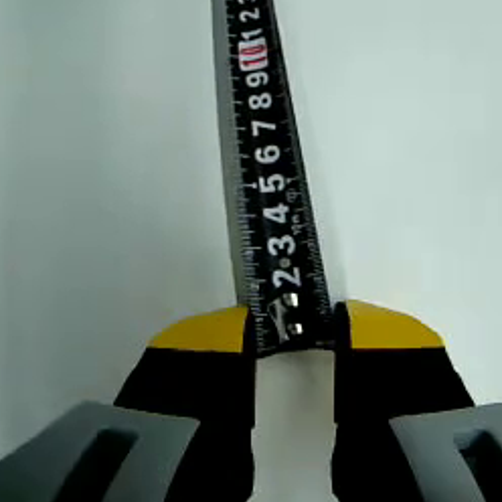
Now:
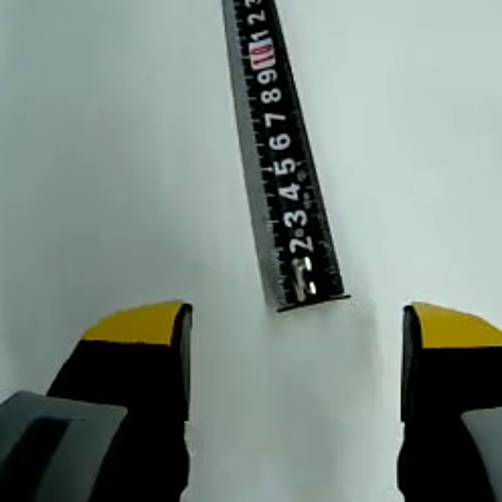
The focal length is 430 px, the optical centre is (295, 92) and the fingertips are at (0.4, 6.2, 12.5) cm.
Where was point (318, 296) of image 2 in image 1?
[304, 340]
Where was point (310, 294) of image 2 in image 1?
[295, 336]
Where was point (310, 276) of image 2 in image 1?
[296, 315]
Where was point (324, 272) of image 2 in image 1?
[314, 311]
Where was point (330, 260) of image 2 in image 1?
[321, 296]
